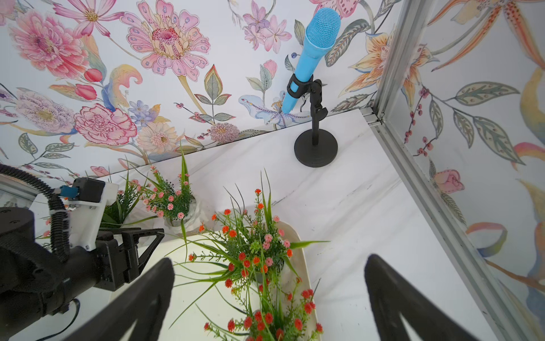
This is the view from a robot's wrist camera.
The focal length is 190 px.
Determine the left-right offset of the blue microphone located at (x=322, y=29) from the fingertips.
Right by 7.8 centimeters.
What is the remaining forward travel for the fingers to reach the blue microphone located at (x=322, y=29)?
Approximately 26.4 centimeters.
wrist camera vertical offset from the gripper's centerline to the blue microphone located at (x=322, y=29)
Up by 12.7 centimeters.
